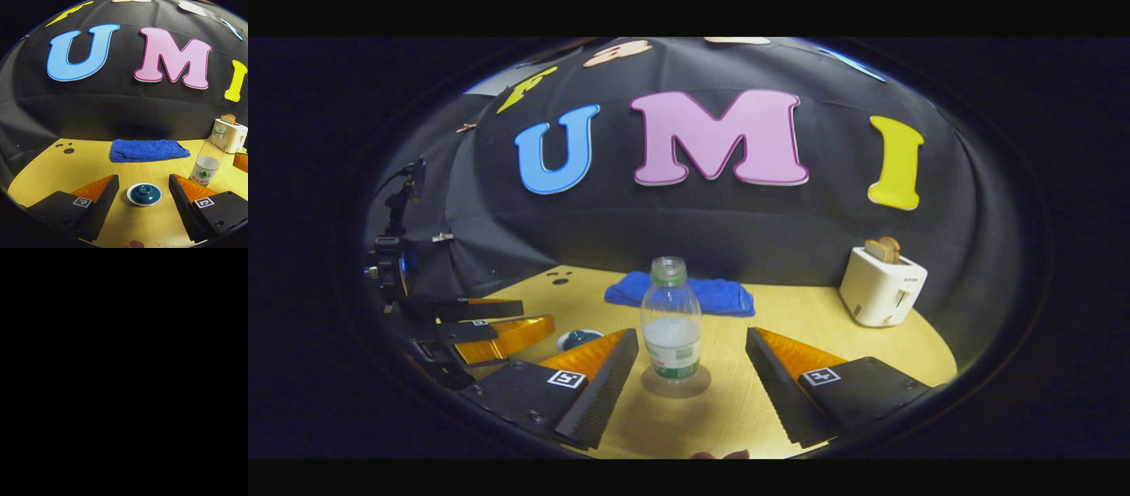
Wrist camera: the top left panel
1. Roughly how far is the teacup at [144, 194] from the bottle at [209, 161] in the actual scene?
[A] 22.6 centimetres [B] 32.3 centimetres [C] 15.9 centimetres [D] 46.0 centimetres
[C]
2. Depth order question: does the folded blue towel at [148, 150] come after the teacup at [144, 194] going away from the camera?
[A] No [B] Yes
[B]
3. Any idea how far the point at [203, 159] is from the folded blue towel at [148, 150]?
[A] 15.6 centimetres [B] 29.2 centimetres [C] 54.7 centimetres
[B]
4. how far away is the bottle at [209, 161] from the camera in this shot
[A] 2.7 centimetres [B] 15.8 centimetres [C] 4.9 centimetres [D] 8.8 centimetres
[B]
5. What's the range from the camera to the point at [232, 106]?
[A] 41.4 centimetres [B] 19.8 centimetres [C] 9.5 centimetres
[A]
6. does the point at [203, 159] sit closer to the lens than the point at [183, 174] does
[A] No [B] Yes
[B]
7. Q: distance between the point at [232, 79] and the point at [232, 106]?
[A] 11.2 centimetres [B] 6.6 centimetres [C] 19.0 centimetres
[C]
